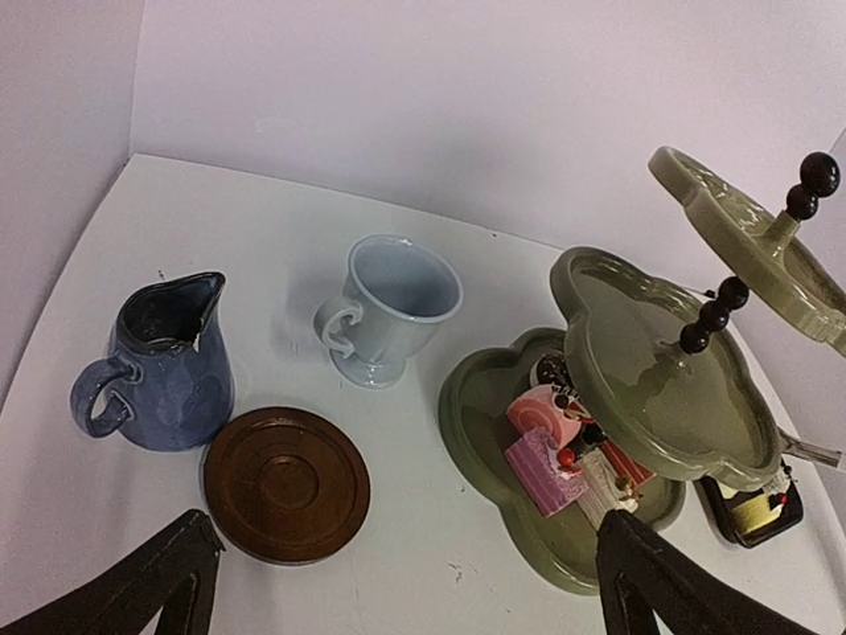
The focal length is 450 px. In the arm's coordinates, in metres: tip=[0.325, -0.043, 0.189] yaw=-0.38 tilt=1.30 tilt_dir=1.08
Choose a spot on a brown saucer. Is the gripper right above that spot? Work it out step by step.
Brown saucer: at (286, 482)
Where the gripper would land: (289, 625)
Error right in the image ≈ -0.015 m
Error up in the image ≈ 0.092 m
Image right, in the arm's axes = (cos(yaw), sin(yaw)) = (cos(-0.38), sin(-0.38)) = (0.929, -0.371)
Image up, in the arm's axes = (-sin(yaw), cos(yaw)) = (0.371, 0.929)
Move = error right × image right + error up × image up = -0.015 × (0.929, -0.371) + 0.092 × (0.371, 0.929) = (0.020, 0.091) m
New position = tip + move = (0.325, -0.043) + (0.020, 0.091) = (0.345, 0.048) m
Distance to move = √(0.020² + 0.091²) = 0.093 m
Lined up (within 0.02 m)? 0.093 ≥ 0.02, so no
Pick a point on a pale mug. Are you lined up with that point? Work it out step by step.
Pale mug: at (401, 291)
Where the gripper would land: (289, 625)
Error right in the image ≈ 0.041 m
Error up in the image ≈ 0.243 m
Image right, in the arm's axes = (cos(yaw), sin(yaw)) = (cos(-0.38), sin(-0.38)) = (0.929, -0.371)
Image up, in the arm's axes = (-sin(yaw), cos(yaw)) = (0.371, 0.929)
Move = error right × image right + error up × image up = 0.041 × (0.929, -0.371) + 0.243 × (0.371, 0.929) = (0.128, 0.211) m
New position = tip + move = (0.325, -0.043) + (0.128, 0.211) = (0.453, 0.168) m
Distance to move = √(0.128² + 0.211²) = 0.247 m
Lined up (within 0.02 m)? 0.247 ≥ 0.02, so no
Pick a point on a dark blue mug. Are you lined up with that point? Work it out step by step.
Dark blue mug: at (165, 373)
Where the gripper would land: (289, 625)
Error right in the image ≈ -0.099 m
Error up in the image ≈ 0.107 m
Image right, in the arm's axes = (cos(yaw), sin(yaw)) = (cos(-0.38), sin(-0.38)) = (0.929, -0.371)
Image up, in the arm's axes = (-sin(yaw), cos(yaw)) = (0.371, 0.929)
Move = error right × image right + error up × image up = -0.099 × (0.929, -0.371) + 0.107 × (0.371, 0.929) = (-0.052, 0.136) m
New position = tip + move = (0.325, -0.043) + (-0.052, 0.136) = (0.273, 0.093) m
Distance to move = √((-0.052)² + 0.136²) = 0.146 m
Lined up (within 0.02 m)? 0.146 ≥ 0.02, so no
